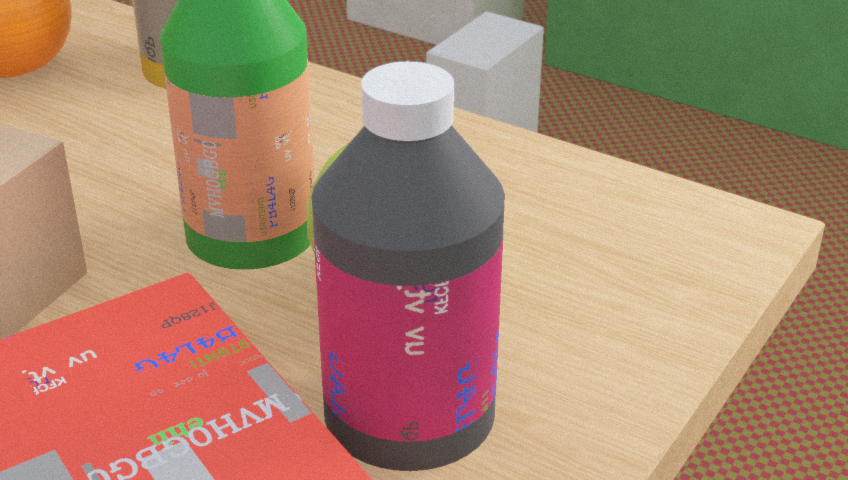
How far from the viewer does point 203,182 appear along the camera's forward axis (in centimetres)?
54.2

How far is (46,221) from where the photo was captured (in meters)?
0.53

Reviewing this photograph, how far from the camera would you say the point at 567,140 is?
2.40 m

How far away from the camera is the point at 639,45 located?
2504 mm

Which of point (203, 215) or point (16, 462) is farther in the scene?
point (203, 215)

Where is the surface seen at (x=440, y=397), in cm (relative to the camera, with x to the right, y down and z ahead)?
(0.6, 5.5, 44.4)

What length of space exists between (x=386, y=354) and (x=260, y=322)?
0.12 m

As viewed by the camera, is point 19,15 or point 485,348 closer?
point 485,348

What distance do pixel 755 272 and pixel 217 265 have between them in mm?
241

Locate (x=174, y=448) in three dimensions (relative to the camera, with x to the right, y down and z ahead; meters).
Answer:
(-0.086, 0.072, 0.437)

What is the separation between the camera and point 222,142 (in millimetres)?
527

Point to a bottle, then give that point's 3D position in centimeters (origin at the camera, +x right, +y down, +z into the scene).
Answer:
(408, 278), at (-0.5, 1.3, 41.2)

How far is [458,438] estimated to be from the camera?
46.0 centimetres

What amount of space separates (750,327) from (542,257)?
0.320 feet

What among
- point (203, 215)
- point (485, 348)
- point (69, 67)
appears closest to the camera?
point (485, 348)

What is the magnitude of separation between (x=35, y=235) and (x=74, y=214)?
0.03m

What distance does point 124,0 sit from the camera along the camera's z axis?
2.92m

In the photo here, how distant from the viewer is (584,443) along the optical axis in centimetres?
47.4
